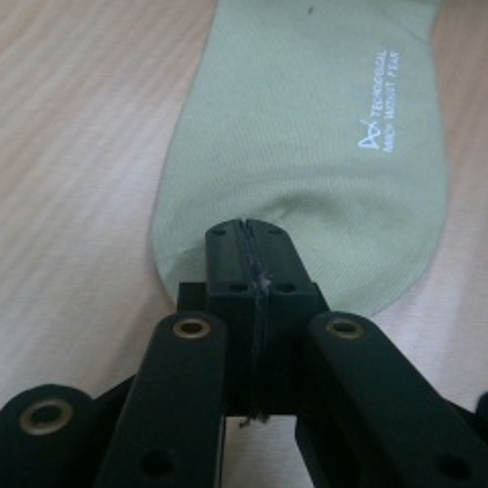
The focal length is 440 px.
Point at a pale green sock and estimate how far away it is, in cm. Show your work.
Position in the image: (308, 147)
Opposite edges: (167, 157), (444, 157)
Size in pixels = 444 - 167 = 277 px
Real size ≈ 8.4 cm
Distance from the camera = focal length × real size / size in pixels = 440 × 8.4 / 277 = 13.3 cm
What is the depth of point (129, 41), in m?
0.15
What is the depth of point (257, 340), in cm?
7.4
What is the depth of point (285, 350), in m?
0.07
